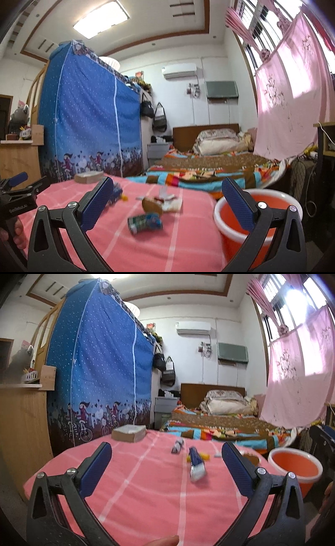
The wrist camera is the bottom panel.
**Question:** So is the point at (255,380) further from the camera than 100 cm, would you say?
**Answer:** yes

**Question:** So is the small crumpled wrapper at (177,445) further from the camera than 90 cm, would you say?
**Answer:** no

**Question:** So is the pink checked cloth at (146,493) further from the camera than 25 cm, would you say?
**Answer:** no

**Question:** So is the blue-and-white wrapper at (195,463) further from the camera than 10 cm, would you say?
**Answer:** yes

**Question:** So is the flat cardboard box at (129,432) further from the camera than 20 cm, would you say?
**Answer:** yes

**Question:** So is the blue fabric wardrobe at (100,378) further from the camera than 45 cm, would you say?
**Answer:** yes

